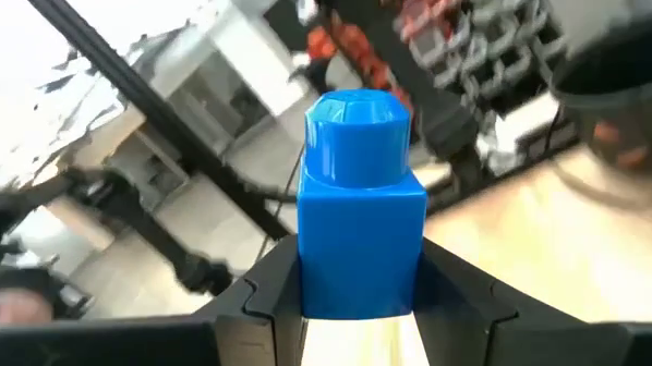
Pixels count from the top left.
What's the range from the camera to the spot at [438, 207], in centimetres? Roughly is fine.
61 centimetres
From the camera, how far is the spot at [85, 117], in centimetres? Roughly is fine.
437 centimetres
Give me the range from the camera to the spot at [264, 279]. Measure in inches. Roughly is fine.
3 inches
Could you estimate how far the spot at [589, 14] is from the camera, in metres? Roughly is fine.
2.49 metres
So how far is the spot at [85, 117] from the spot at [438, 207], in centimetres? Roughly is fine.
502 centimetres
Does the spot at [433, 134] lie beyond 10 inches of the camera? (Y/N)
Y
